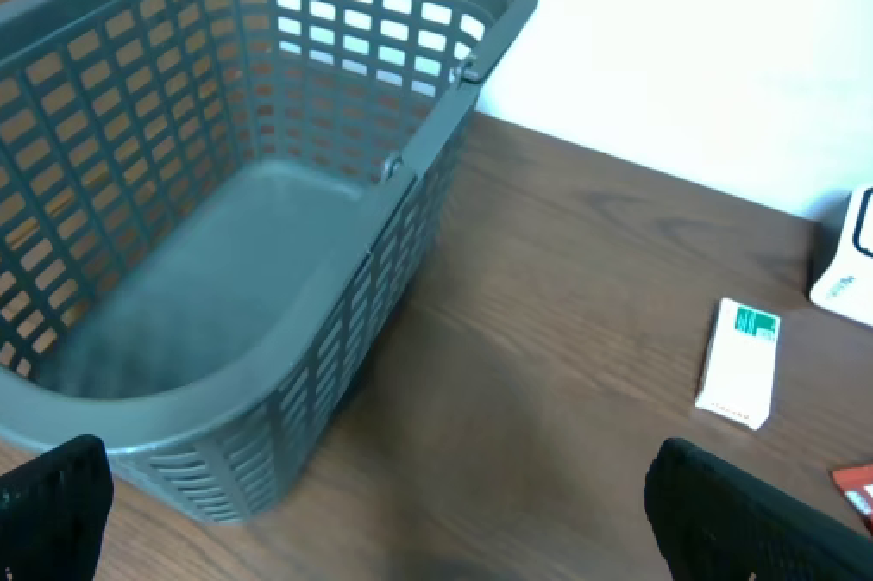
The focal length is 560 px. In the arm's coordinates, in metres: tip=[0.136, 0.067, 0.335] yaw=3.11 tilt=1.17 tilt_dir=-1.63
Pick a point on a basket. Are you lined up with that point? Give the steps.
Basket: pixel (54, 123)
Where the gripper would land if lowered straight down: below the picture
Offset right in the picture ≈ -0.229 m
Offset up in the picture ≈ 0.313 m
Picture right, in the arm's axes = (cos(yaw), sin(yaw)) = (cos(3.11), sin(3.11)) = (-1.000, 0.032)
Picture up, in the arm's axes = (-sin(yaw), cos(yaw)) = (-0.032, -1.000)
Move = offset right · picture right + offset up · picture up = -0.229 · (-1.000, 0.032) + 0.313 · (-0.032, -1.000) = (0.219, -0.320) m
Goal = tip + move = (0.136, 0.067) + (0.219, -0.320) = (0.355, -0.253) m
Distance to move = √(0.219² + (-0.320)²) = 0.388 m
Lined up (within 0.02 m)? 0.388 ≥ 0.02, so no
